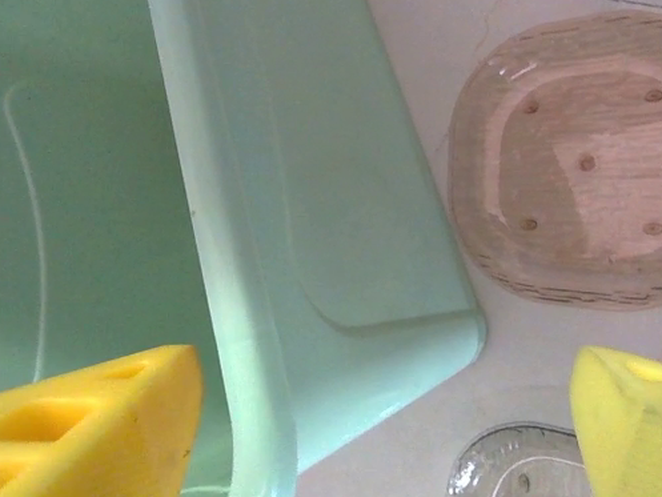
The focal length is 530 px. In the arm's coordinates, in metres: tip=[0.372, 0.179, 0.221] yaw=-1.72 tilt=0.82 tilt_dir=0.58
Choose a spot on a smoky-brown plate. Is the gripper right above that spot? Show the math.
Smoky-brown plate: at (602, 165)
Going straight down, the gripper lands at: (624, 291)
Offset right in the image ≈ -0.008 m
Offset up in the image ≈ 0.064 m
Image right, in the arm's axes = (cos(yaw), sin(yaw)) = (cos(-1.72), sin(-1.72)) = (-0.149, -0.989)
Image up, in the arm's axes = (-sin(yaw), cos(yaw)) = (0.989, -0.149)
Move = offset right · image right + offset up · image up = -0.008 · (-0.149, -0.989) + 0.064 · (0.989, -0.149) = (0.064, -0.002) m
New position = tip + move = (0.372, 0.179) + (0.064, -0.002) = (0.436, 0.177) m
Length of the move = √(0.064² + (-0.002)²) = 0.064 m
Lined up (within 0.02 m)? 0.064 ≥ 0.02, so no
